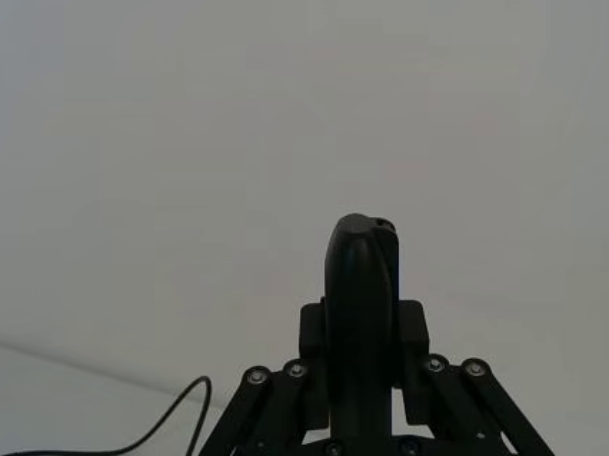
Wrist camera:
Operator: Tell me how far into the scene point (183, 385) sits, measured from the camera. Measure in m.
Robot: ~0.604 m
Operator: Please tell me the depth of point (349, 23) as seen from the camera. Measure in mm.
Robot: ~457 mm
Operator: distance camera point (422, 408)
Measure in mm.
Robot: ~149 mm
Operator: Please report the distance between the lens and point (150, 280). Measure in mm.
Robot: ~586 mm
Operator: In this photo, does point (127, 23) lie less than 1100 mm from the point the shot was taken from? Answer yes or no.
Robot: yes
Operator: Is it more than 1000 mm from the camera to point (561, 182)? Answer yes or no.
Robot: no
